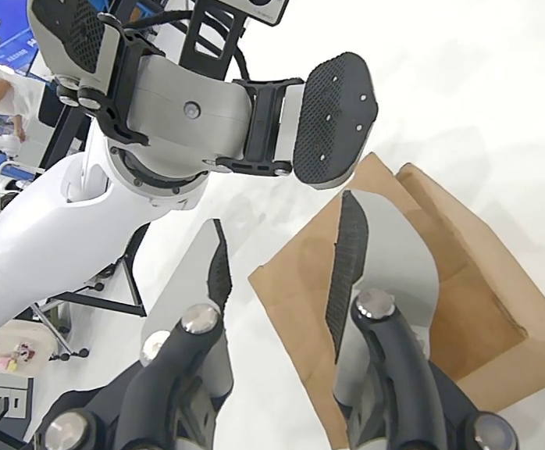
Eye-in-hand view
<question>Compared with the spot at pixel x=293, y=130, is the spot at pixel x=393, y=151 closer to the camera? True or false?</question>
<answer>False</answer>
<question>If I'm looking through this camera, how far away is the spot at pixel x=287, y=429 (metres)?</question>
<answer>0.271 metres</answer>
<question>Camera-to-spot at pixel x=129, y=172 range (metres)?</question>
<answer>0.260 metres</answer>
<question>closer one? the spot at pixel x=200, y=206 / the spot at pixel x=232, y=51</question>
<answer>The spot at pixel x=232, y=51</answer>
